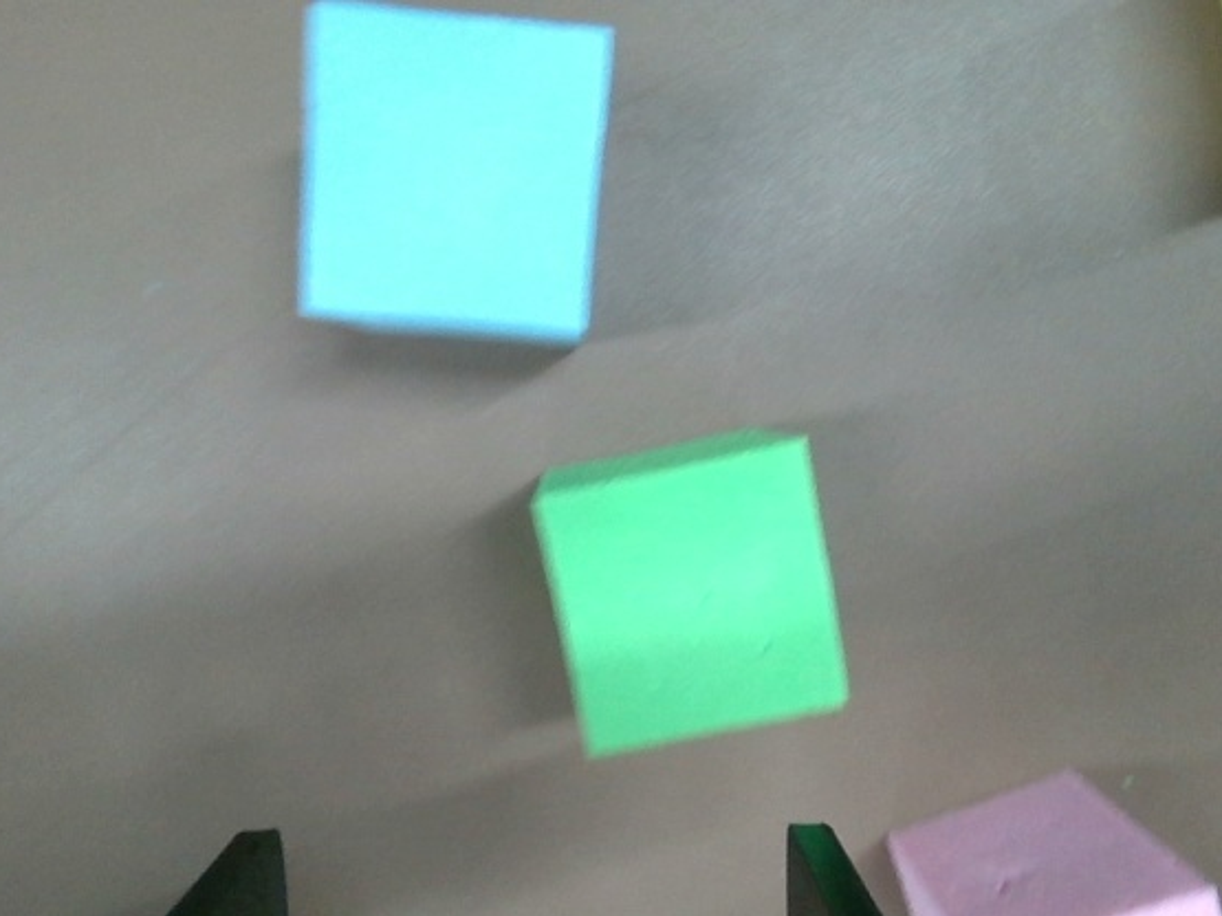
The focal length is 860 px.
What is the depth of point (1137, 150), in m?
0.231
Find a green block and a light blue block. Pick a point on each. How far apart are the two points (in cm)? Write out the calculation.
Green block: at (683, 551), depth ≈ 18.8 cm
Light blue block: at (452, 126), depth ≈ 17.1 cm
Offset across the image ≈ 9.9 cm
Depth offset = 18.8 − 17.1 = 1.7 cm
Total distance = √(offset across the image² + depth offset²) = √(9.9² + 1.7²) = 10.0 cm
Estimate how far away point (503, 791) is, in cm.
25.7
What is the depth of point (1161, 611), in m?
0.253
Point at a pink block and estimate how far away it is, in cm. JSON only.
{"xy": [1040, 870], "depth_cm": 22.9}
